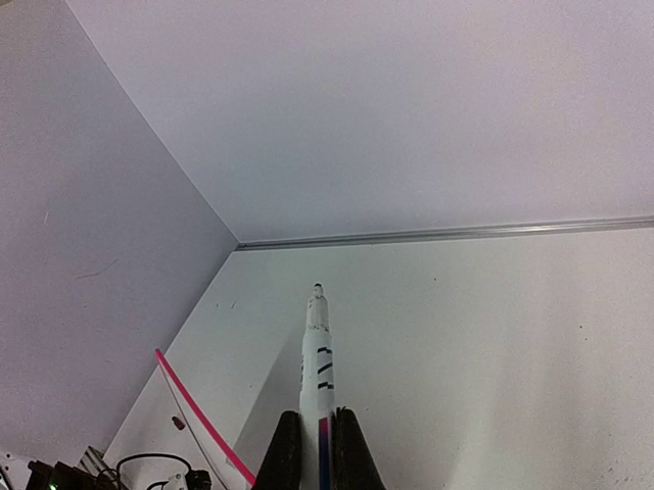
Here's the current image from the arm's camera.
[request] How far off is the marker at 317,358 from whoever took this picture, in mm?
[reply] 112 millimeters
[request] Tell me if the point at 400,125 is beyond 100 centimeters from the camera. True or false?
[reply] False
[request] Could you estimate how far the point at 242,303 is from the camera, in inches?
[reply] 33.0 inches
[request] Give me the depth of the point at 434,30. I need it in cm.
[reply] 43.5 centimeters
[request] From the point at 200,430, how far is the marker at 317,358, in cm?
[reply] 62.9 centimeters
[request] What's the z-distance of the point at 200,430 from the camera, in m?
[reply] 0.599 meters
